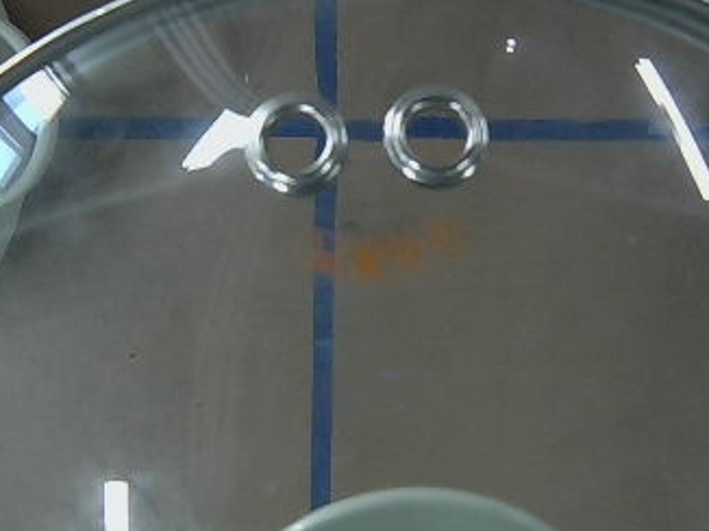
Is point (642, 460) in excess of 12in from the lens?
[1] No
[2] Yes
2
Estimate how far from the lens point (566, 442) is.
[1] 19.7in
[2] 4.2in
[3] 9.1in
1
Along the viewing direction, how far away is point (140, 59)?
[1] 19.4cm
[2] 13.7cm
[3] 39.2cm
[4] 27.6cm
1
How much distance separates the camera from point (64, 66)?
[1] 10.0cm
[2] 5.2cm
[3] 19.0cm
3
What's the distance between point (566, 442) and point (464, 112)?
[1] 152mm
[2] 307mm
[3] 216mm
2
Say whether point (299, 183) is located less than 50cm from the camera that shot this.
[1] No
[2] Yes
2
